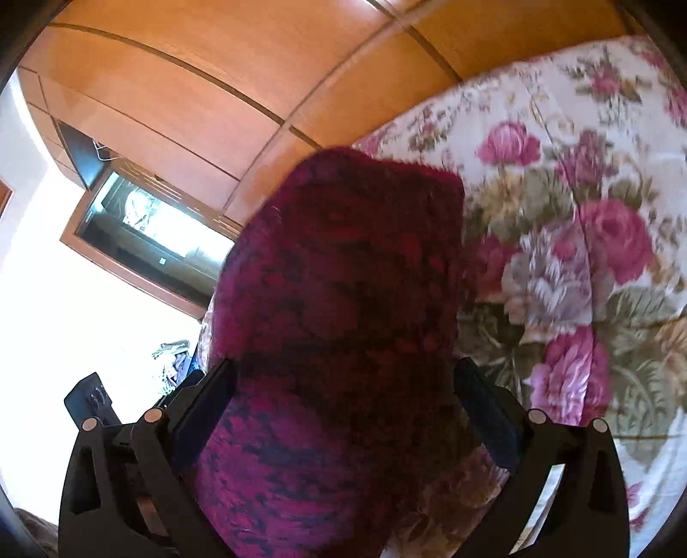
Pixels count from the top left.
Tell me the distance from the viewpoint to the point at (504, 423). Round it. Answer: approximately 6cm
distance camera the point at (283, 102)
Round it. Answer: approximately 49cm
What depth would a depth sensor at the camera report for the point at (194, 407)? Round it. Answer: approximately 8cm
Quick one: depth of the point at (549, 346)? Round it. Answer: approximately 10cm
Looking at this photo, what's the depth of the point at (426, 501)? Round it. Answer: approximately 11cm
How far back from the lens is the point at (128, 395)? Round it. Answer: approximately 142cm
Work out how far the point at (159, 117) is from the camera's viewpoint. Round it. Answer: approximately 57cm
